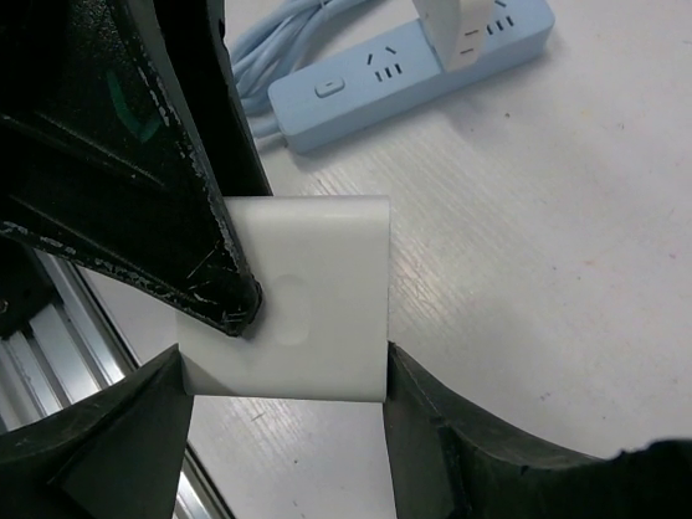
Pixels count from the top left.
Q: How far does the hand have to reach forward to get level with the blue power strip at x=391, y=73? (Unit: inches)
A: 8.4
Q: Give the lateral move that would center the gripper on the blue power strip at x=391, y=73. (Unit: inches) Positive means right.
A: +2.3
Q: How far is the white plug at x=456, y=24 beyond where the jaws currently end, along the gripper axis? (Unit: inches)
A: 7.3
Q: Left or right: where is the white plug at x=456, y=24 relative to the jaws?
A: right
